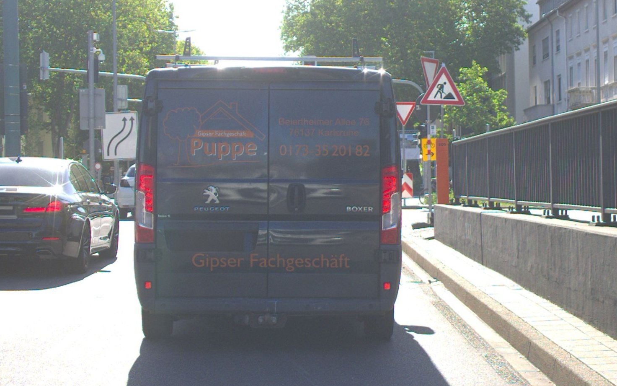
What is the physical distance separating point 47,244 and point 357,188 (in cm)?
695

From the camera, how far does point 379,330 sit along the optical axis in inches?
439

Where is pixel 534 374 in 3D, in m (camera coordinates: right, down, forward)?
(1.57, 1.25, 10.00)

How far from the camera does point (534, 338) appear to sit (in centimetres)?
1090

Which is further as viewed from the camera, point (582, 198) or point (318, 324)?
point (582, 198)

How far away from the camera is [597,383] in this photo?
8.67 m

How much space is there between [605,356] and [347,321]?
74.2 inches

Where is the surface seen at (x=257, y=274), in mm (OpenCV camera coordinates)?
(-370, 590, 10493)

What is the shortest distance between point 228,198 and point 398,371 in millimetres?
1745

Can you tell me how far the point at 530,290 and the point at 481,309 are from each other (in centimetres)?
59

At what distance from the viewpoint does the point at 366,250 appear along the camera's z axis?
34.4ft

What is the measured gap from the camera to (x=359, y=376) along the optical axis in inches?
390

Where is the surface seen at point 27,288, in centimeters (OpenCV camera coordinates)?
(-316, 106, 1617)

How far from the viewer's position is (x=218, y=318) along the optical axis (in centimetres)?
1042

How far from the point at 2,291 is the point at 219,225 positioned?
6.00 meters

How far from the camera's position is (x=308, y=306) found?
10537mm

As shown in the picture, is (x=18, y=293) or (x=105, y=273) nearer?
(x=18, y=293)

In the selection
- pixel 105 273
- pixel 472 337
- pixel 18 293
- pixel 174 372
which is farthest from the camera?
pixel 105 273

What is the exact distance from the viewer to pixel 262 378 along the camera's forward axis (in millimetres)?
9771

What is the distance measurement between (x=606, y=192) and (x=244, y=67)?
131 inches

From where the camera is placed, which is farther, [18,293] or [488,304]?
[18,293]

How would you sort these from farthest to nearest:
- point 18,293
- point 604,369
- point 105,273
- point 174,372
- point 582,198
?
1. point 105,273
2. point 18,293
3. point 582,198
4. point 174,372
5. point 604,369

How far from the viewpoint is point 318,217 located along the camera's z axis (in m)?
10.5
